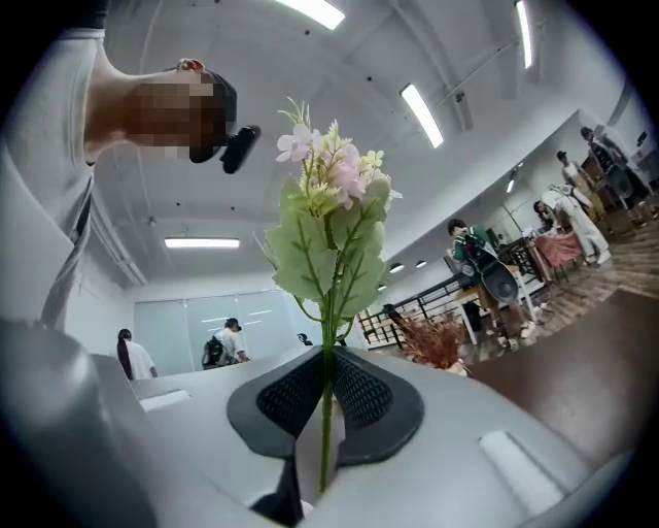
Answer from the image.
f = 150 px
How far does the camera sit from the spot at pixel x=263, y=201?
The camera is 292.3 centimetres from the spot at pixel x=263, y=201.
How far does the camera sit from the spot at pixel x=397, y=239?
The camera is 365.0 centimetres from the spot at pixel x=397, y=239.
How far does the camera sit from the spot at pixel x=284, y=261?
The camera is 10.1 centimetres from the spot at pixel x=284, y=261.
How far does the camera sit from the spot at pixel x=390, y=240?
The camera is 380.2 centimetres from the spot at pixel x=390, y=240.
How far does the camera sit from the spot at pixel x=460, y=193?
The camera is 246.3 centimetres from the spot at pixel x=460, y=193.
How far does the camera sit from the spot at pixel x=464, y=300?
The camera is 183.2 centimetres from the spot at pixel x=464, y=300.
